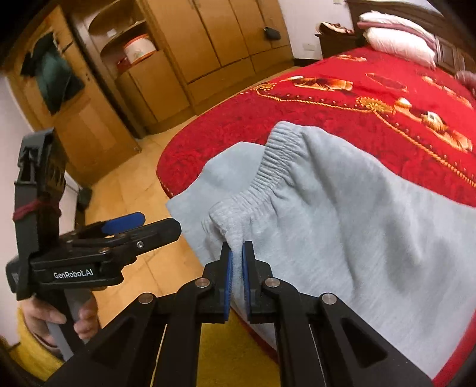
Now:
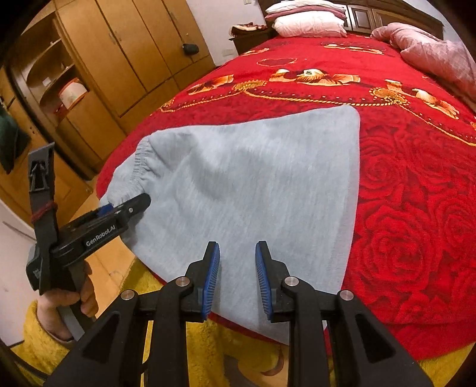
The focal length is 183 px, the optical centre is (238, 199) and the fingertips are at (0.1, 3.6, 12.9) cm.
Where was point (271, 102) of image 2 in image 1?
[414, 148]
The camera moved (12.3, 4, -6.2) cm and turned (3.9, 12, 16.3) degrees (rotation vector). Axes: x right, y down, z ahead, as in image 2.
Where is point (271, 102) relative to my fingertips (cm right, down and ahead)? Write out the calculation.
Same point in image 1: (414, 148)
Lens distortion: too large to triangulate
Estimated depth ≈ 26.7 cm
Right of the camera ≈ 5.4 cm
Down from the camera ≈ -15.9 cm
Offset = (right, down, depth) - fingertips = (5.4, -15.9, 26.7) - (0.1, 3.6, 12.9) = (5.3, -19.5, 13.8) cm
If I closed now, would that point be between the fingertips? no
